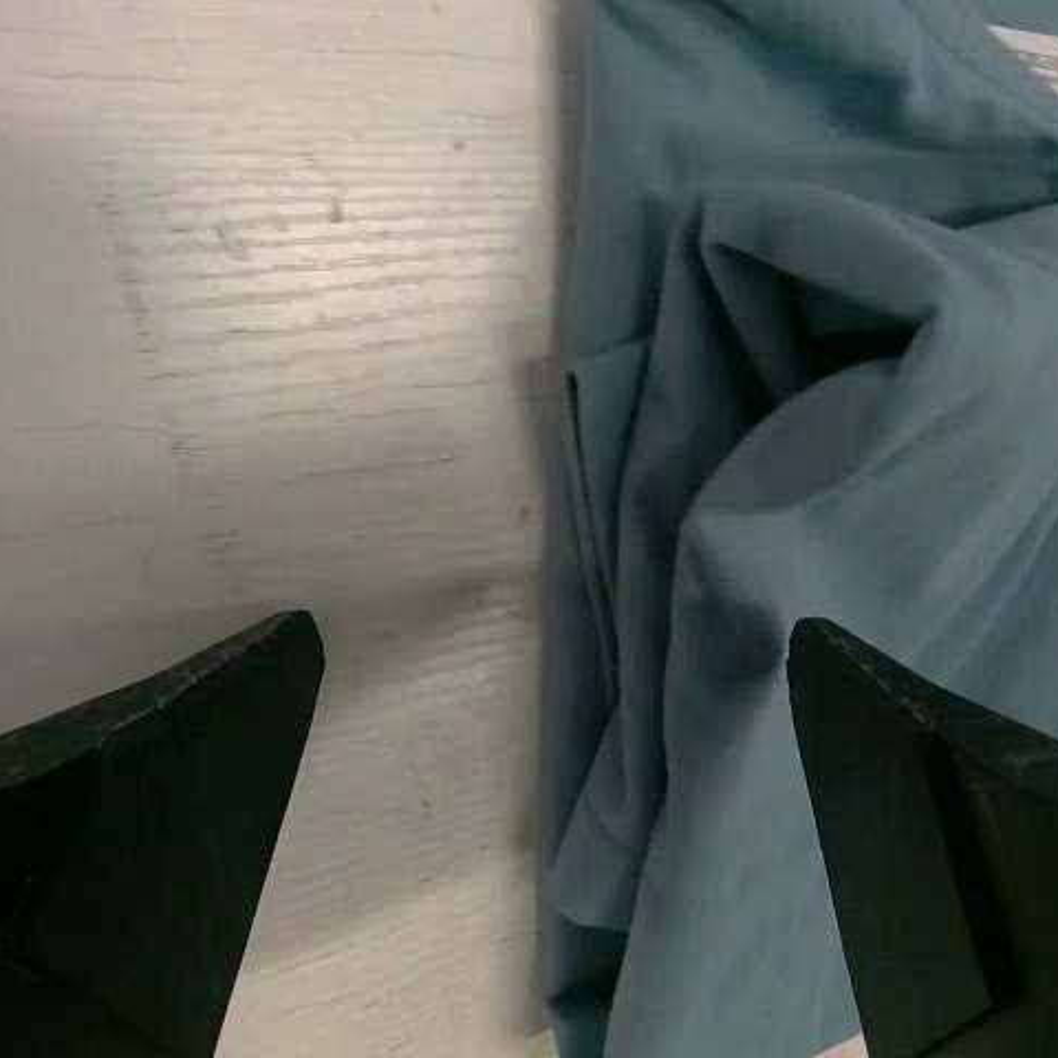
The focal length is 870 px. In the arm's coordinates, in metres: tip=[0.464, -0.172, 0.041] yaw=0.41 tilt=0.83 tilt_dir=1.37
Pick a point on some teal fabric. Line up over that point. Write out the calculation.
Teal fabric: pixel (935, 362)
Going straight down, the gripper lands at: (489, 600)
Gap right in the image ≈ 0.053 m
Gap up in the image ≈ 0.046 m
Image right, in the arm's axes = (cos(yaw), sin(yaw)) = (cos(0.41), sin(0.41)) = (0.917, 0.399)
Image up, in the arm's axes = (-sin(yaw), cos(yaw)) = (-0.399, 0.917)
Move = gap right * image right + gap up * image up = 0.053 * (0.917, 0.399) + 0.046 * (-0.399, 0.917) = (0.030, 0.063) m
Goal = tip + move = (0.464, -0.172) + (0.030, 0.063) = (0.494, -0.109) m
Distance to move = sqrt(0.030^2 + 0.063^2) = 0.070 m
Already lined up (within 0.02 m)? 0.070 >= 0.02, so no
